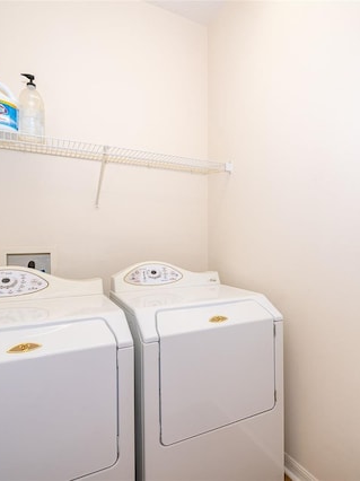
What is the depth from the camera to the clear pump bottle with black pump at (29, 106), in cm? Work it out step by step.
Opposite edges: (31, 74), (31, 137)
True size parallel to the image plane ≈ 33.1 cm
Size in pixels = 137 - 74 = 63 px
Focal length ≈ 290 px
Distance from the camera = focal length × true size / size in pixels = 290 × 33.1 / 63 = 152.4 cm
